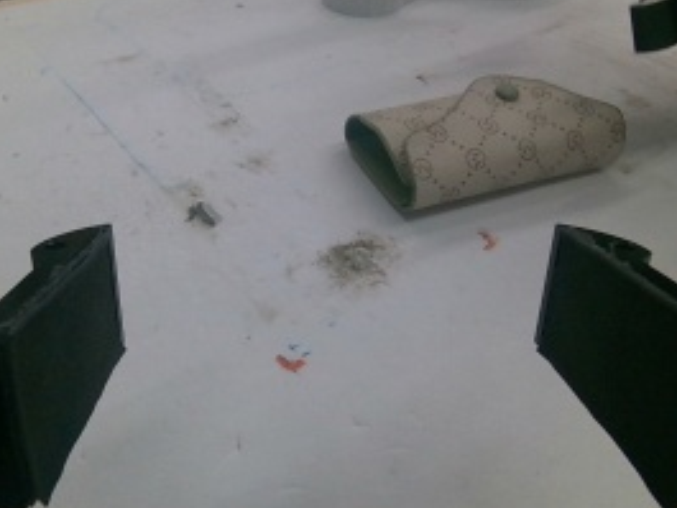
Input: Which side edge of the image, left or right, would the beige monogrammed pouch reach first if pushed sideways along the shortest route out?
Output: right
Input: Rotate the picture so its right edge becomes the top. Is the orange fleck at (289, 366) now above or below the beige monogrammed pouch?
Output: below
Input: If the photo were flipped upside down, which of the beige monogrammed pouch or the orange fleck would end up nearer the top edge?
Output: the orange fleck
